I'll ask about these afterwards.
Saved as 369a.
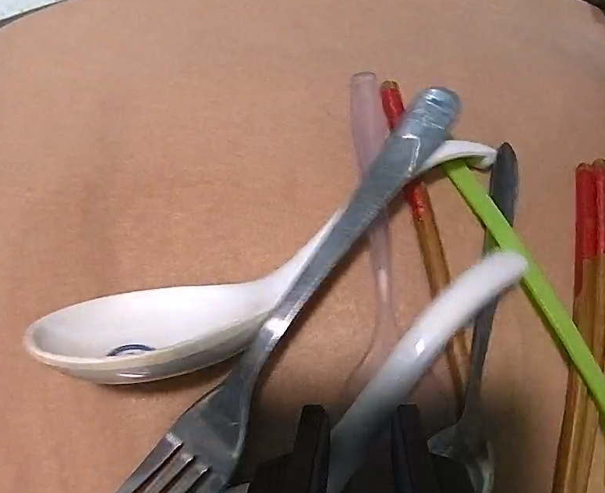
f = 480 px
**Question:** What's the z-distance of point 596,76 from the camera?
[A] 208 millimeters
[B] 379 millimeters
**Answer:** A

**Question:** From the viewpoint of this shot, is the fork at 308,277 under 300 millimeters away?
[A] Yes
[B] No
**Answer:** A

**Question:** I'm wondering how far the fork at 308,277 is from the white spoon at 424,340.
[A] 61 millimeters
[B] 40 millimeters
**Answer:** B

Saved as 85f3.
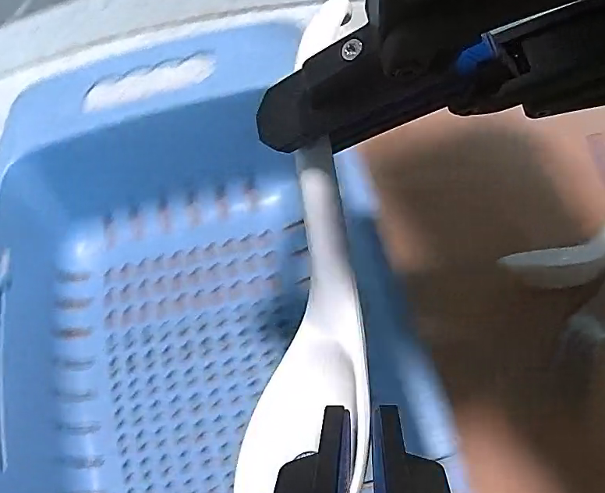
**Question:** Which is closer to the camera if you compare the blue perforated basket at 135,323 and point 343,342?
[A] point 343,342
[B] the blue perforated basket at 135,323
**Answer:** A

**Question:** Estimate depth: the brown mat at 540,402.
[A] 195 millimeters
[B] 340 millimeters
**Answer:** A

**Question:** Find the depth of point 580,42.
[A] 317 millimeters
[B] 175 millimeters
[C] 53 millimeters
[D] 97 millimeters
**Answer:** D

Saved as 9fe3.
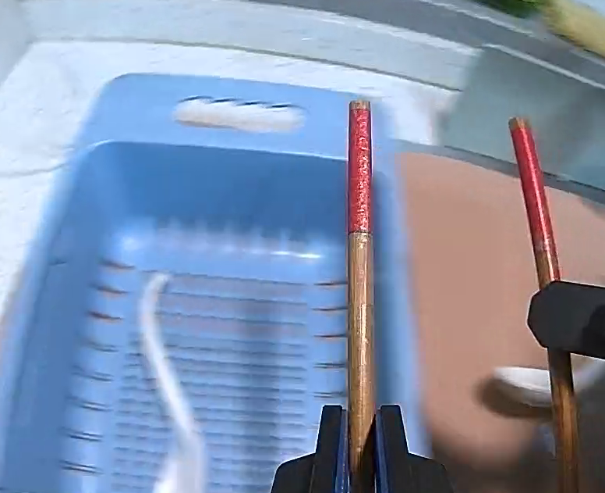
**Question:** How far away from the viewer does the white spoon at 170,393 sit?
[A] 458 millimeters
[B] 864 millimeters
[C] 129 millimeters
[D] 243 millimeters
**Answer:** D

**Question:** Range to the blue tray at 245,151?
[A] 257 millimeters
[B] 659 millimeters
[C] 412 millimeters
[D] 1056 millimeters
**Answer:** A

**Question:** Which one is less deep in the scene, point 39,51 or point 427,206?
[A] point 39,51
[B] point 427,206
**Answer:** B

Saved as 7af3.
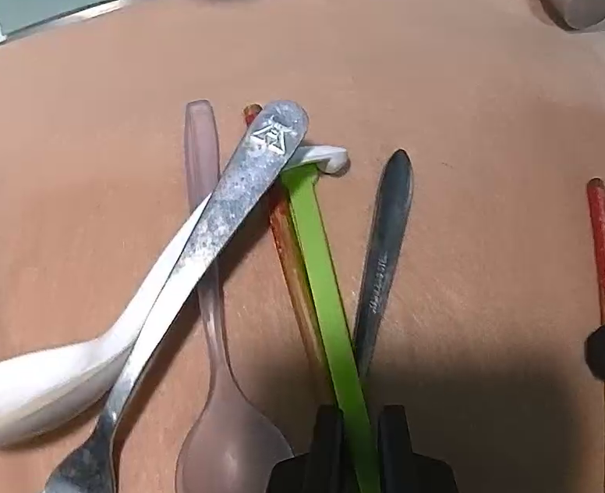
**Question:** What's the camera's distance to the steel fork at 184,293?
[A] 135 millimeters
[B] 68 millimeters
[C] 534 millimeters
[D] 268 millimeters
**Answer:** A

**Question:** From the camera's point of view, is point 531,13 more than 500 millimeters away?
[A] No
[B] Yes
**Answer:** A

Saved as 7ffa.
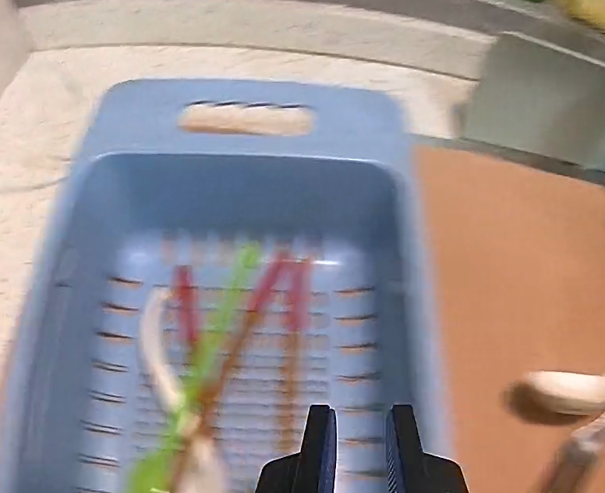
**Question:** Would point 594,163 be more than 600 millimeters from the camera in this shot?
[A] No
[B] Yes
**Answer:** A

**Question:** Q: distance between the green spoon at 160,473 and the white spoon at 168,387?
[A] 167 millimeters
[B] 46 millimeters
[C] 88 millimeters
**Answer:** B

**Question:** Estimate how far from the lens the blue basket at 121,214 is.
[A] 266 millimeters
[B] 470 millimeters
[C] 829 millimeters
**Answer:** A

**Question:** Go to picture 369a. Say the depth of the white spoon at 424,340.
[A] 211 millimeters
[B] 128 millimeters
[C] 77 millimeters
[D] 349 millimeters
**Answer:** B

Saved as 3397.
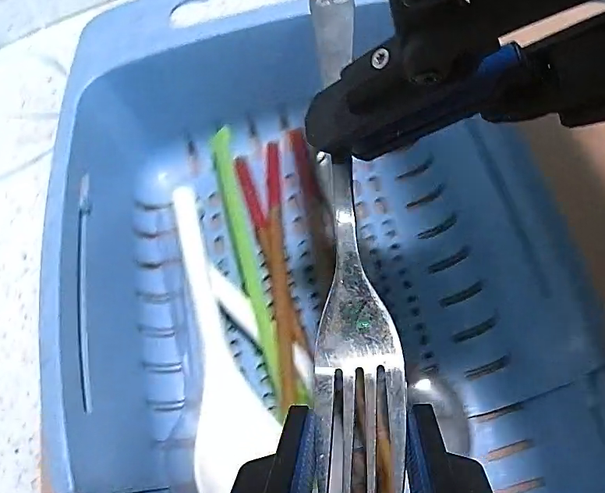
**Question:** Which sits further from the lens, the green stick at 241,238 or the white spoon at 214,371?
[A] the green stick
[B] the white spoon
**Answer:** A

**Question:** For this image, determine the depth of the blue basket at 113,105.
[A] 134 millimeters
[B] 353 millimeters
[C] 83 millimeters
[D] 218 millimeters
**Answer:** D

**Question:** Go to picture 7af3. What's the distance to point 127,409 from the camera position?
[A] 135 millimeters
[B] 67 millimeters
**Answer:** A

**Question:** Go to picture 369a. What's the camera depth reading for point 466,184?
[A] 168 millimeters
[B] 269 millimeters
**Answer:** A

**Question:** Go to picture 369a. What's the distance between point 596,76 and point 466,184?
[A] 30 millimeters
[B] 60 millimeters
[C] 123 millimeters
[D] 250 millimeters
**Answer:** C

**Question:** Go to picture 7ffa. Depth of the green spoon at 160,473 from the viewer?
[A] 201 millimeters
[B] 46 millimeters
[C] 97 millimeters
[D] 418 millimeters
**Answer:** A

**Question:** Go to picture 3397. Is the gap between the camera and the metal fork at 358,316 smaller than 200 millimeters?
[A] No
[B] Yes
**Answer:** B

